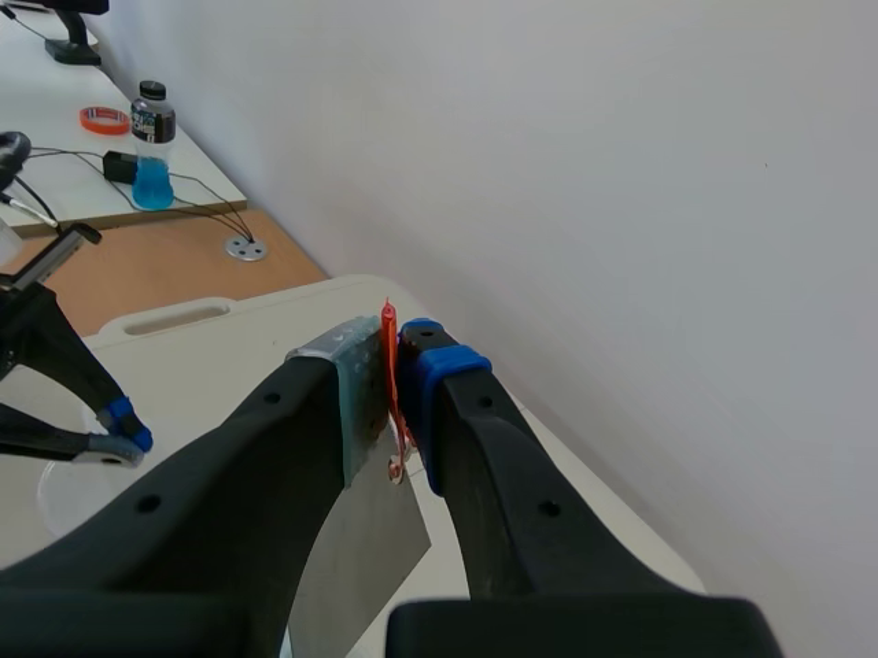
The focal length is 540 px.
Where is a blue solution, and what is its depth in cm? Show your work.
Pixel: (154, 192)
Opposite edges: (153, 158), (153, 209)
Span in the image = 209 - 158 = 51 px
Real span ≈ 9.6 cm
Distance from the camera = focal length × real span / span in the image = 540 × 9.6 / 51 = 101.6 cm
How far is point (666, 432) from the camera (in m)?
0.653
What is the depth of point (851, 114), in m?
0.454
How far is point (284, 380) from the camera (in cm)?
9.4
